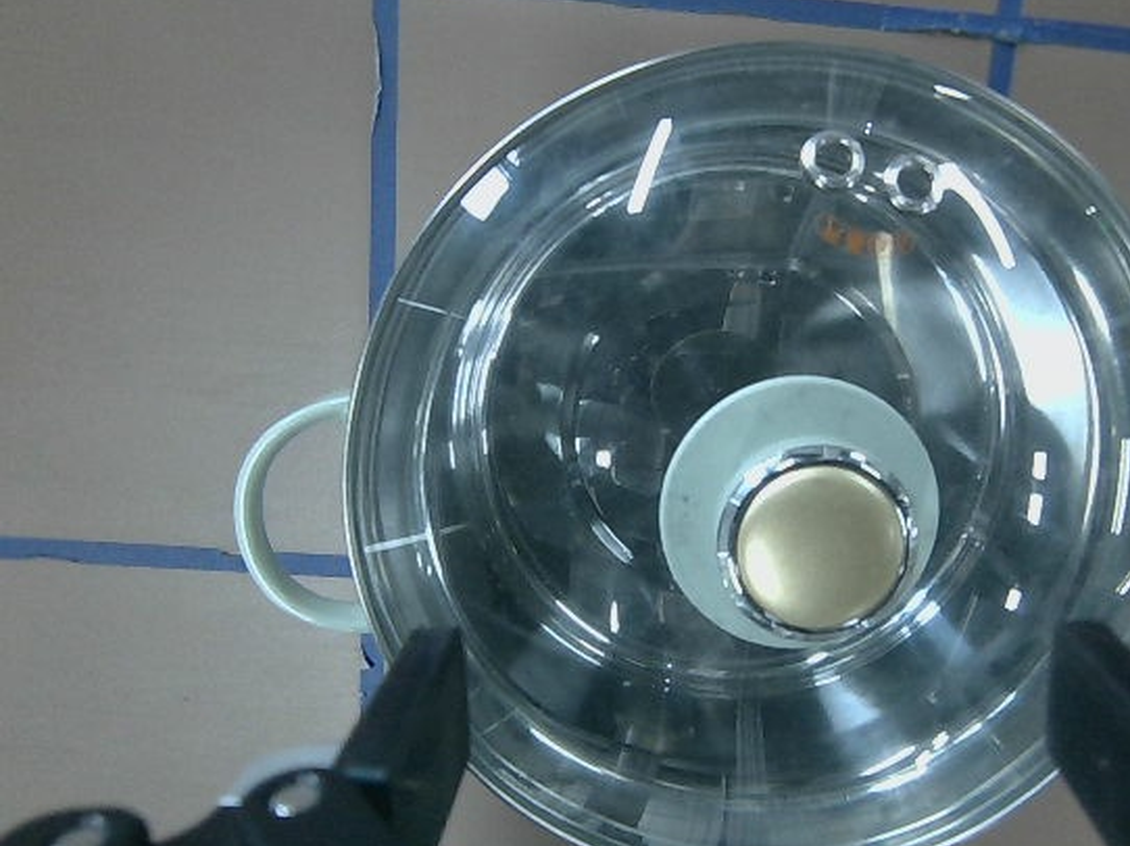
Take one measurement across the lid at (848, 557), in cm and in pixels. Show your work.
Actual span ~ 23.1 cm
Opposite edges: (530, 124), (1023, 796)
Apparent span = sqrt((1023 - 530)**2 + (796 - 124)**2) = 833 px
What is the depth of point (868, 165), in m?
0.27
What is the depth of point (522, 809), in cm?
27.7
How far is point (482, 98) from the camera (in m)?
0.37
